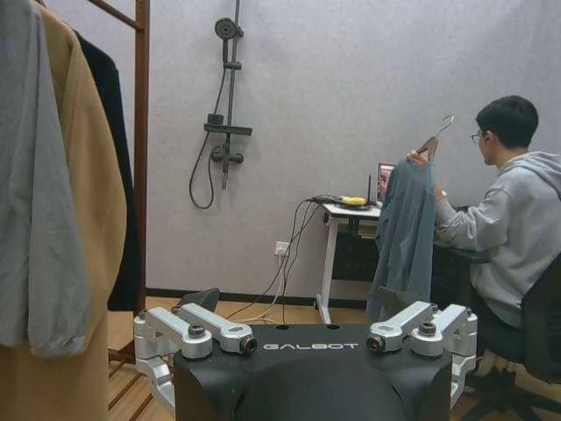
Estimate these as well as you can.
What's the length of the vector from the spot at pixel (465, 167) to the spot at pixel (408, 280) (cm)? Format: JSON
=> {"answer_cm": 139.9}
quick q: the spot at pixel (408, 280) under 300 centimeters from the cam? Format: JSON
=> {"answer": true}
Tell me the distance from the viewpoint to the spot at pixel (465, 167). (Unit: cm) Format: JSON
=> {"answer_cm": 221.9}
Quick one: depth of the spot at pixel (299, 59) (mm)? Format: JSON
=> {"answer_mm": 2029}
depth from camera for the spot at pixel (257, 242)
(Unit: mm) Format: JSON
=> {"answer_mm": 2228}
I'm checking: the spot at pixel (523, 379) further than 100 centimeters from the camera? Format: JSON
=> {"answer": true}
